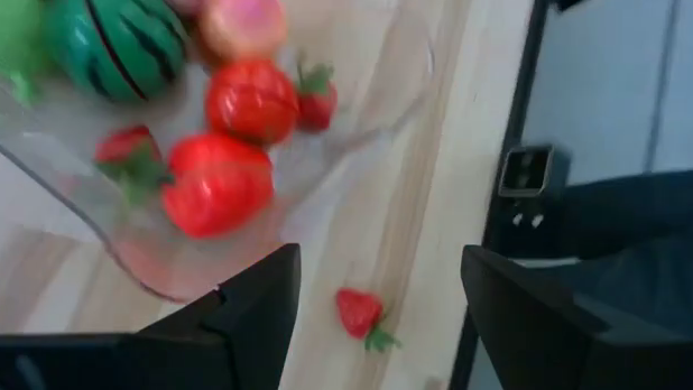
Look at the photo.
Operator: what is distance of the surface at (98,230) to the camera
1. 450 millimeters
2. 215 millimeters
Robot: 2. 215 millimeters
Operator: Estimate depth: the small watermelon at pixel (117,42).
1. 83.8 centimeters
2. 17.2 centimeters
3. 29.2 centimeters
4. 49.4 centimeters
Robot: 2. 17.2 centimeters
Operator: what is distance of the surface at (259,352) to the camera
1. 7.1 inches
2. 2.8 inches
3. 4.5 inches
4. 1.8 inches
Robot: 2. 2.8 inches
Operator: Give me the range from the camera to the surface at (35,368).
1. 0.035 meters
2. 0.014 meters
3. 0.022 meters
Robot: 1. 0.035 meters
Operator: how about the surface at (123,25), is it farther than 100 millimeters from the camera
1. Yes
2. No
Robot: 1. Yes
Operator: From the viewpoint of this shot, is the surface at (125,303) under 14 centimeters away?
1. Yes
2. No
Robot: 2. No
